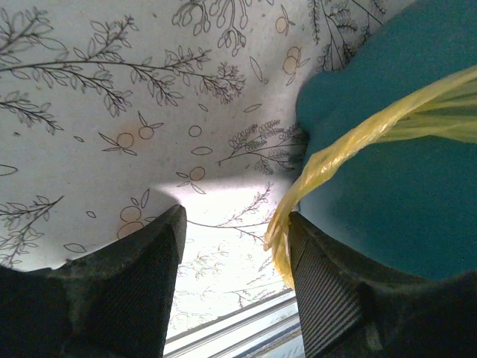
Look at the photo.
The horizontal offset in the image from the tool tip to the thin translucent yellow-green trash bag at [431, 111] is seven centimetres right.
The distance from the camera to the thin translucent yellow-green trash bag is eleven centimetres.
